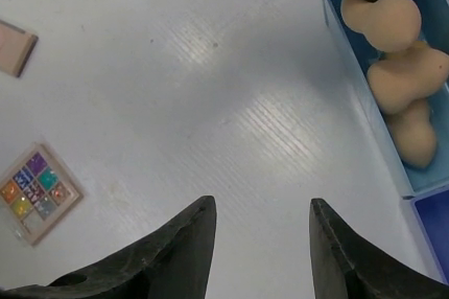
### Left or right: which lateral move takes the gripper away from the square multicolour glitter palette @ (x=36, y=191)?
right

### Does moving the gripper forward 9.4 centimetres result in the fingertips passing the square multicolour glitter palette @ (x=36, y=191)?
no

